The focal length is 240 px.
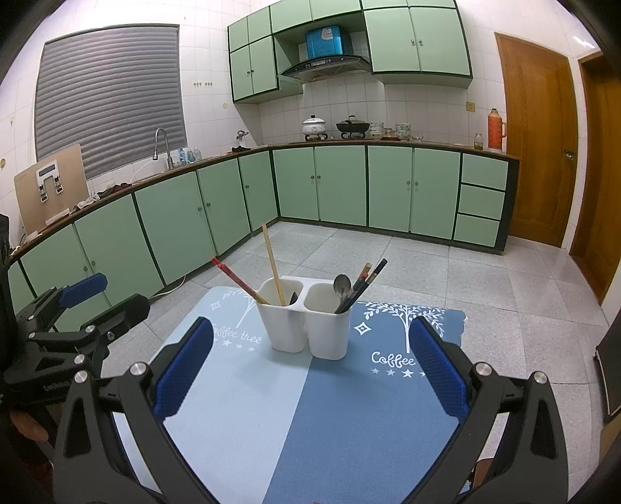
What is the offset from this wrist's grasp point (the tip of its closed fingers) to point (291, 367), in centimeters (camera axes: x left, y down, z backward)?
(3.7, 16.2, -25.3)

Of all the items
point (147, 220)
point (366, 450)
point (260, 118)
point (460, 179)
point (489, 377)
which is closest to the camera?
point (489, 377)

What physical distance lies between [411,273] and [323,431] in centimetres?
134.1

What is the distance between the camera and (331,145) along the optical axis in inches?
71.47

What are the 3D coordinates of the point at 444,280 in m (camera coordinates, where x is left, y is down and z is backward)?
(-0.845, 0.166, -1.338)

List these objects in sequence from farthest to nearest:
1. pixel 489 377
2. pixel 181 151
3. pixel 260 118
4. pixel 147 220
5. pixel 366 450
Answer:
pixel 260 118
pixel 181 151
pixel 147 220
pixel 366 450
pixel 489 377

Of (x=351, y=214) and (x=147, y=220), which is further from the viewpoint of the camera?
(x=351, y=214)

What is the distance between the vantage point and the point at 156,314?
1270 mm

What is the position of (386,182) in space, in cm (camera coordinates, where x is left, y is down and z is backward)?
(-58.5, -56.2, -173.9)

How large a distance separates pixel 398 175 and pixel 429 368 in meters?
1.808

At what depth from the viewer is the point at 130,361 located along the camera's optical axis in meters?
0.919

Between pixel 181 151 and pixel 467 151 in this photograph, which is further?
pixel 181 151

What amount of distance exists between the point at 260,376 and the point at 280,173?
209.9 cm

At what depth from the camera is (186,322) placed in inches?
19.25

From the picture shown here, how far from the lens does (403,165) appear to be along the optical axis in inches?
63.26

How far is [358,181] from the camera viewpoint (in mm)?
1855

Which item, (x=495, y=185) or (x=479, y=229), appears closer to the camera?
(x=495, y=185)

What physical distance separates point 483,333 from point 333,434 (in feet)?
3.508

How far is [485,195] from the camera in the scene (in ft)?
4.457

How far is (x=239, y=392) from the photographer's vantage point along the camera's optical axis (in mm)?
336

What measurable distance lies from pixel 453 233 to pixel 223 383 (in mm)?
1844

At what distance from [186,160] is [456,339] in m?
2.326

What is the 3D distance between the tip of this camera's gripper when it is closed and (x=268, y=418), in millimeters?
277

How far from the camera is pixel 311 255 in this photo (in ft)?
5.840

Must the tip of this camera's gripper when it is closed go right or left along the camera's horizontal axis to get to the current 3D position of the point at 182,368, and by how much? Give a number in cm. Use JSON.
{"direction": "left", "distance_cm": 5.4}

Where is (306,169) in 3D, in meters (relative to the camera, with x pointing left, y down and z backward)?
(0.051, -0.756, -2.047)

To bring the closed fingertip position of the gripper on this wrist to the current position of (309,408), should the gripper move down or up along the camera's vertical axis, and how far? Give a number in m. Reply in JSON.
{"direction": "down", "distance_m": 0.200}
